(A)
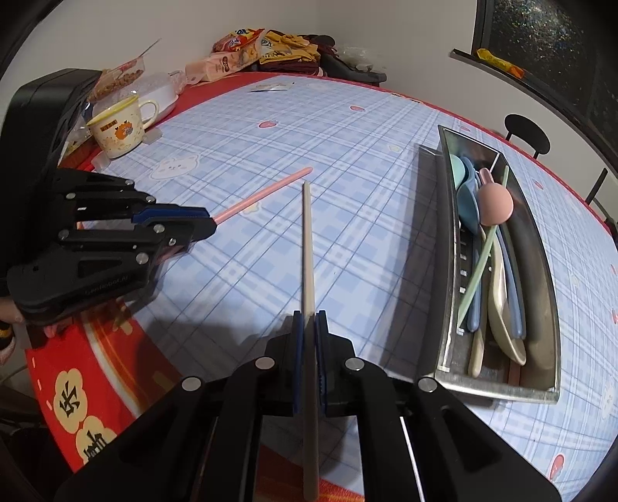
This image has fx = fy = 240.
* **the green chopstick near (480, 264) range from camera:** 0.128 m.
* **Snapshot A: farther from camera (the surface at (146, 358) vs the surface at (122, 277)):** The surface at (146, 358).
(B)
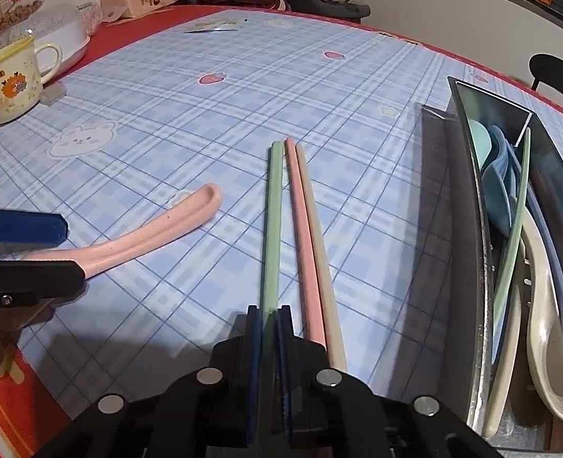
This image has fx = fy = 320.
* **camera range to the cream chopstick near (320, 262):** 0.150 m.
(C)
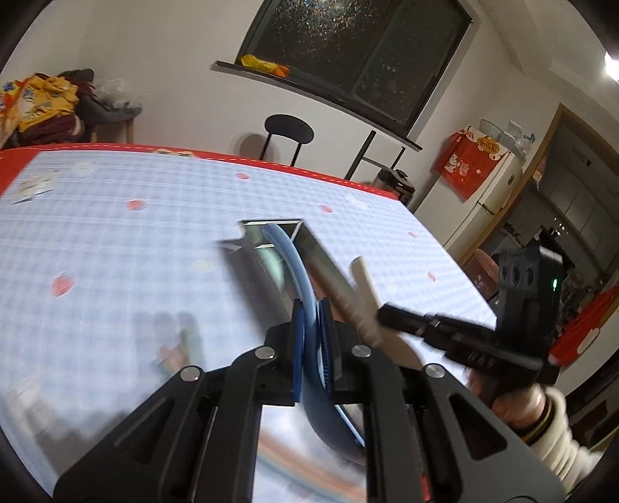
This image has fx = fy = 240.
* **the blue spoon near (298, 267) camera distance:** 0.129 m.
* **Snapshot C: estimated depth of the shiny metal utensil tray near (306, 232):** 0.327 m.
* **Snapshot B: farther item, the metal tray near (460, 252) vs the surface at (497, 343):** The metal tray near (460, 252).
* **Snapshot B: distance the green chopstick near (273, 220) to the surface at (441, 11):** 1.230 m.
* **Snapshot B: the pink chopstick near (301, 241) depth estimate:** 0.158 m.
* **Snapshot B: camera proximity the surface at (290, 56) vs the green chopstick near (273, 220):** The green chopstick near (273, 220).
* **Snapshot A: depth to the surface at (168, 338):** 0.124 m.
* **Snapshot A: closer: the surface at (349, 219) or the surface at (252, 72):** The surface at (349, 219).
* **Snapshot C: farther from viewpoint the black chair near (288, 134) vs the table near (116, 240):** The black chair.
